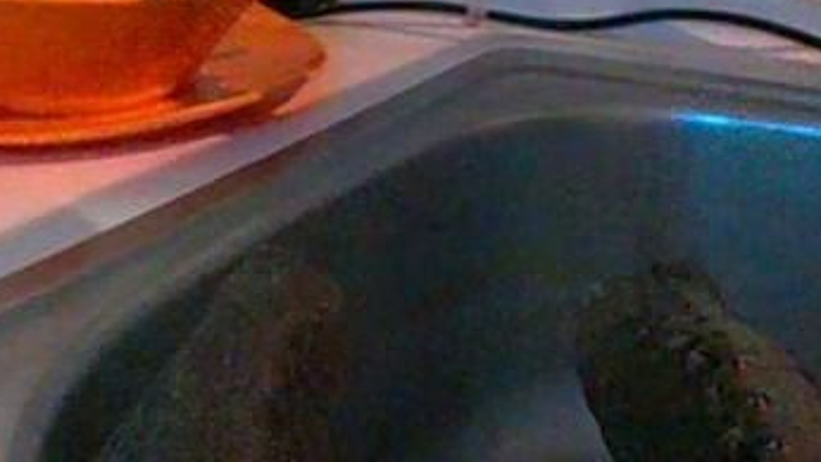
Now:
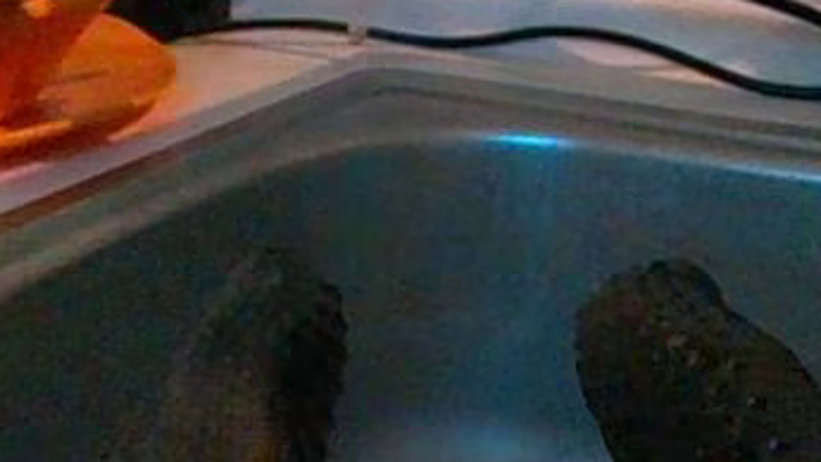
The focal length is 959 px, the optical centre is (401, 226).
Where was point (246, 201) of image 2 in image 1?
[420, 171]
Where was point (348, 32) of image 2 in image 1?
[466, 14]
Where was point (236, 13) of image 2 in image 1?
out of view
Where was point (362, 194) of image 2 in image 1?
[518, 166]
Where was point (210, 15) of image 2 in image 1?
out of view
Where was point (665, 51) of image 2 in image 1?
[793, 33]
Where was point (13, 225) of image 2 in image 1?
[222, 190]
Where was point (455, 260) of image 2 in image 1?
[601, 231]
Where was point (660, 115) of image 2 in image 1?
[799, 93]
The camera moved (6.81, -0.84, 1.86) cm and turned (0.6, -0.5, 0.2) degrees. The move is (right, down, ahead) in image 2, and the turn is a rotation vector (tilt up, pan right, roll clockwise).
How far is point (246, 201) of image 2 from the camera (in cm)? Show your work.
Match in image 1: (420, 171)
Lens distortion: small
Without the rotation = (420, 171) rotated by (-0.6, 0.5, -0.2) degrees = (428, 181)
Shift in x = 428 − 246 = 182 px
Pixels from centre = 428 − 401 = 27 px
Depth = (focal length × move right − pixels from centre × move ahead) ÷ shift = (959 × 6.81 − 27 × 1.86) ÷ 182 = (6530.79 − 50.22) ÷ 182 = 6480.57 ÷ 182 = 35.6 cm
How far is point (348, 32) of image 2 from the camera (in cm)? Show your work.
Match in image 1: (466, 14)
Lens distortion: small
Without the rotation = (466, 14) rotated by (-0.6, 0.5, -0.2) degrees = (474, 24)
Shift in x = 474 − 348 = 126 px
Pixels from centre = 474 − 401 = 73 px
Depth = (focal length × move right − pixels from centre × move ahead) ÷ shift = (959 × 6.81 − 73 × 1.86) ÷ 126 = (6530.79 − 135.78) ÷ 126 = 6395.01 ÷ 126 = 50.8 cm
